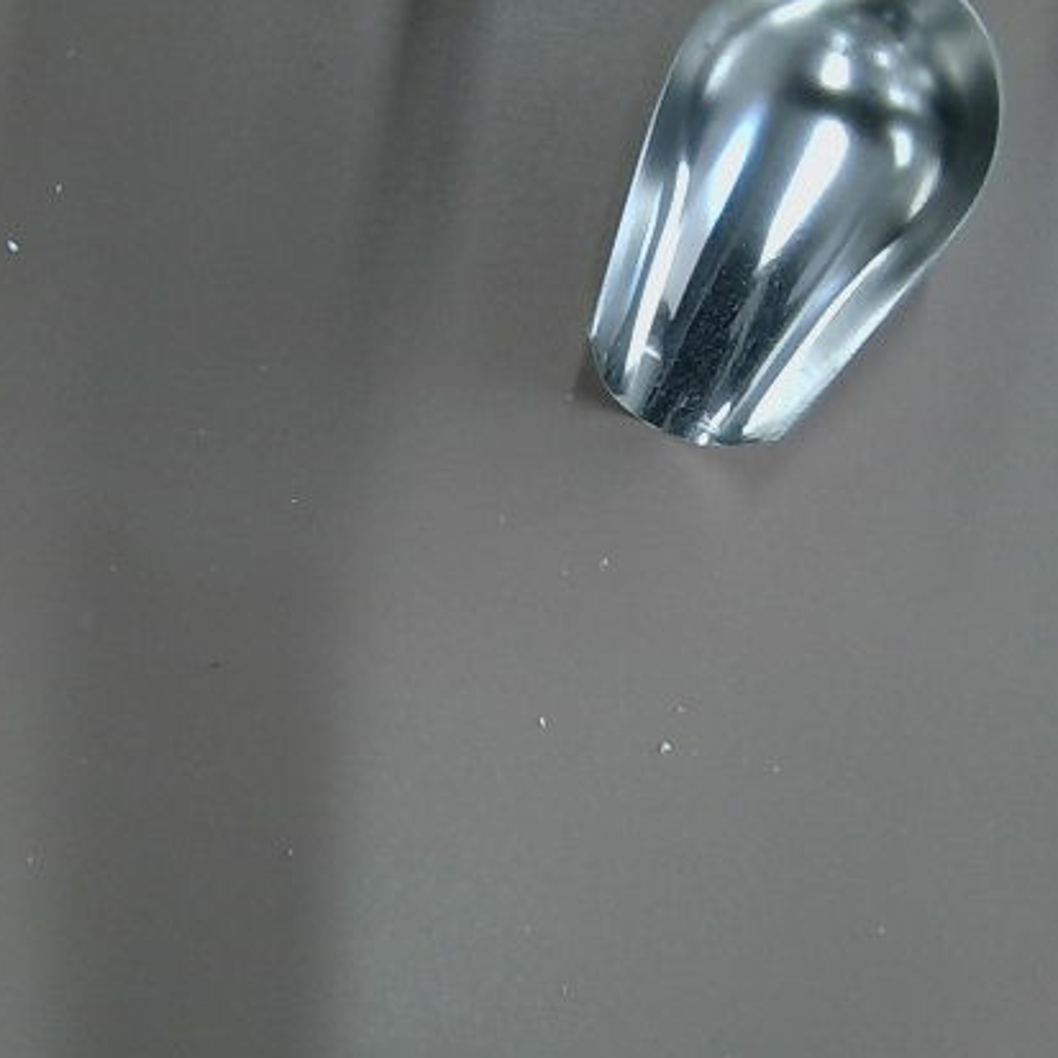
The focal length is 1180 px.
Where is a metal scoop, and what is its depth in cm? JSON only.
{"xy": [792, 203], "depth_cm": 35.5}
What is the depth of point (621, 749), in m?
0.383
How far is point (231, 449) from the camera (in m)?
0.377
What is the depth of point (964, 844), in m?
0.386
